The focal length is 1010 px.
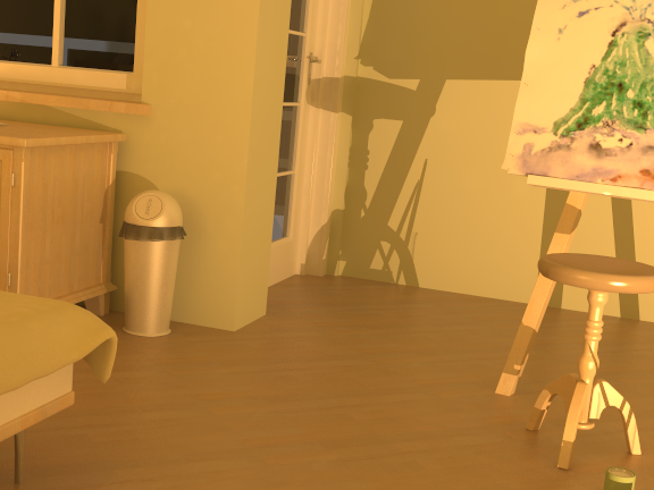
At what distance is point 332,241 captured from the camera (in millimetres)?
5180

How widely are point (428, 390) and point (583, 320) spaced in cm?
156

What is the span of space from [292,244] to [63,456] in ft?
8.56

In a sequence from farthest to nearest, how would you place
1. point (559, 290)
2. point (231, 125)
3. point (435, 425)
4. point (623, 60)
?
1. point (559, 290)
2. point (231, 125)
3. point (623, 60)
4. point (435, 425)

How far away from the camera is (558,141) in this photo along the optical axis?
3334 millimetres

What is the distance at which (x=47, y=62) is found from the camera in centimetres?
417

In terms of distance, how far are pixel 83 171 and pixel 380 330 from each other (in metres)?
1.35

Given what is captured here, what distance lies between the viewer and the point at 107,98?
4102 millimetres

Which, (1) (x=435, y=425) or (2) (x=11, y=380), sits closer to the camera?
(2) (x=11, y=380)

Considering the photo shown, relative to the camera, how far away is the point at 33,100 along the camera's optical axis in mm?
3983

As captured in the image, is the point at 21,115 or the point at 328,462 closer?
the point at 328,462

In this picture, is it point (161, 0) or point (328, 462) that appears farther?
point (161, 0)

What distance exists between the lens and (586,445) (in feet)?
9.80

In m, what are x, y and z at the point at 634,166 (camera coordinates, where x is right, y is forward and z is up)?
(0.96, 3.20, 0.25)

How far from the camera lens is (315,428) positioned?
2909 millimetres

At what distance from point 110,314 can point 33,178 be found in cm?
78

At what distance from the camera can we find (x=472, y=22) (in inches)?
191

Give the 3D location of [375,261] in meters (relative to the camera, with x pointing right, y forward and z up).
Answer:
(0.25, 5.16, -0.08)

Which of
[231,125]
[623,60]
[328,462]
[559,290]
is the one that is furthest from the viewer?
[559,290]

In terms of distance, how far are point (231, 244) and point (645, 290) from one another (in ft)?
5.50

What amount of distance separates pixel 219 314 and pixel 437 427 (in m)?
1.20

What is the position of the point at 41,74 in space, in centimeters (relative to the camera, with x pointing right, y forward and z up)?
(-119, 415, 71)

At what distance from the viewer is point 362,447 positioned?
9.16 feet
